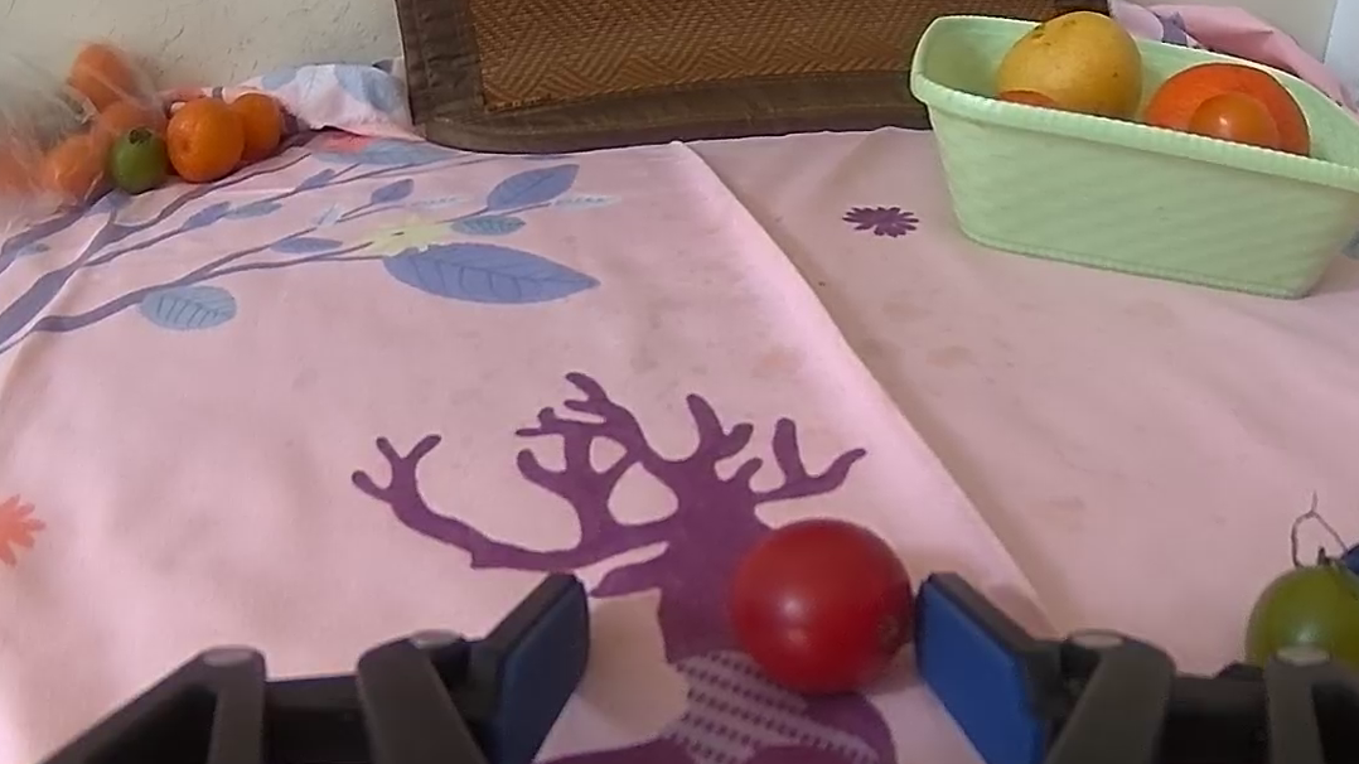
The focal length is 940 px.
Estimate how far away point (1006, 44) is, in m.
0.402
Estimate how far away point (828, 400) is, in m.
0.225
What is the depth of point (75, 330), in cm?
23.7
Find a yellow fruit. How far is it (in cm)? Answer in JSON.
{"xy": [1082, 58], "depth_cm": 34.6}
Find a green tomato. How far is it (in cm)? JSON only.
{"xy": [1320, 604], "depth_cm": 14.4}
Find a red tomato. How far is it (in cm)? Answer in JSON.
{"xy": [816, 599], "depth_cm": 14.4}
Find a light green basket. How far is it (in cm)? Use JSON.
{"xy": [1046, 183], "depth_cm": 27.9}
